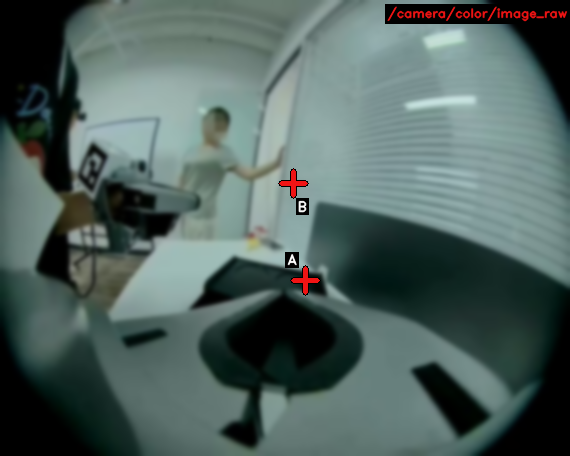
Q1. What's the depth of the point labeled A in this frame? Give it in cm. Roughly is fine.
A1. 31

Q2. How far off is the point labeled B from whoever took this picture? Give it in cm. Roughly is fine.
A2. 68

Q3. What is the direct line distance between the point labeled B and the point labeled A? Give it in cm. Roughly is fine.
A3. 51

